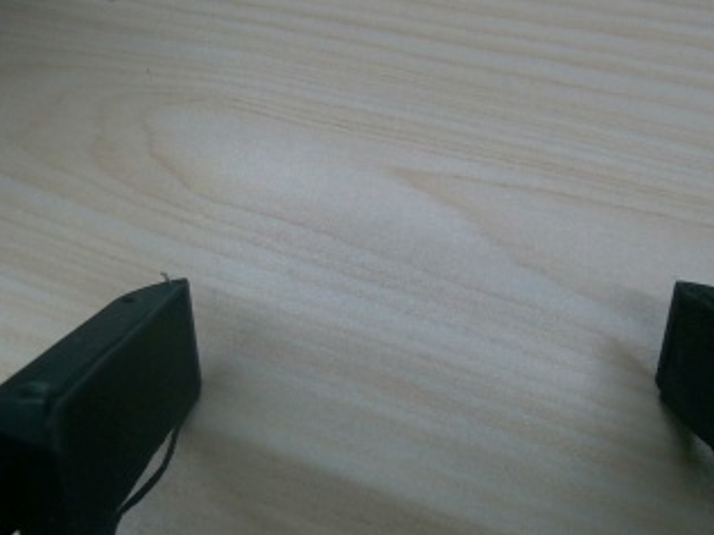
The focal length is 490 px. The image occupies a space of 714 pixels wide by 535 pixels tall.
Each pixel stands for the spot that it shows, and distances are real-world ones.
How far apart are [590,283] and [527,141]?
0.136 ft

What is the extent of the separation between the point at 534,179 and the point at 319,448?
0.262 feet

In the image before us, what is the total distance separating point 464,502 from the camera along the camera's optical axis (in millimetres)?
88

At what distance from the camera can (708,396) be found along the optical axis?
0.072m

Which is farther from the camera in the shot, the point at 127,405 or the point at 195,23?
the point at 195,23

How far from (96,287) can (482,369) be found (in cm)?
8.6

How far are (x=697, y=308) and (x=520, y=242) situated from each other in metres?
0.043

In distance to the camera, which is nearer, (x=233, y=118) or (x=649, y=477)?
(x=649, y=477)

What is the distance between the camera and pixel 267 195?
121 mm

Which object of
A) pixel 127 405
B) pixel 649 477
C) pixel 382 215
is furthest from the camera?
pixel 382 215

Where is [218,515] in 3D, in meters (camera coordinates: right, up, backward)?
(-0.025, -0.045, -0.090)

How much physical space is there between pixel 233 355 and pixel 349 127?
0.066m

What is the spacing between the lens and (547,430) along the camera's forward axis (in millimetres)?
93

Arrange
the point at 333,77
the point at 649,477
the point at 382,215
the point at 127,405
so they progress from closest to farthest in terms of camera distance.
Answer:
1. the point at 127,405
2. the point at 649,477
3. the point at 382,215
4. the point at 333,77

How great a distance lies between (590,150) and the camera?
122mm

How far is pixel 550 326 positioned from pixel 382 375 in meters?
0.037

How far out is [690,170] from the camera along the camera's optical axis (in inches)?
4.63

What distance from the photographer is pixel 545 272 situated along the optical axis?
0.108m

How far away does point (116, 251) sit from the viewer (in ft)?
0.382

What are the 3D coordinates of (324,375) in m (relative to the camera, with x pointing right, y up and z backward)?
(-0.006, -0.022, -0.100)

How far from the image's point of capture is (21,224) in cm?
12.1

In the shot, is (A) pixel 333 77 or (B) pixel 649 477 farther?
(A) pixel 333 77

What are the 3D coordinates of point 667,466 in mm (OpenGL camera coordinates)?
(58, -37, -88)
